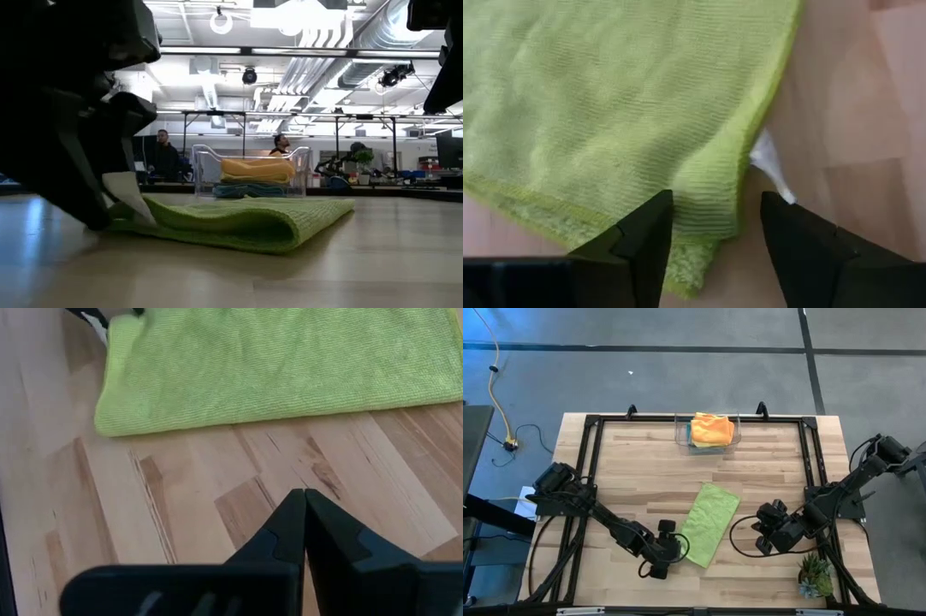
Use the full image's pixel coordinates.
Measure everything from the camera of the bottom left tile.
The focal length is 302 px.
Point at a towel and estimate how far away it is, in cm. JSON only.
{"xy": [282, 361], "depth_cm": 24.6}
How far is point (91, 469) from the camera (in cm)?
25.8
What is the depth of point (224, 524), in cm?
21.9
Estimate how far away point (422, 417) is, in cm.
20.9
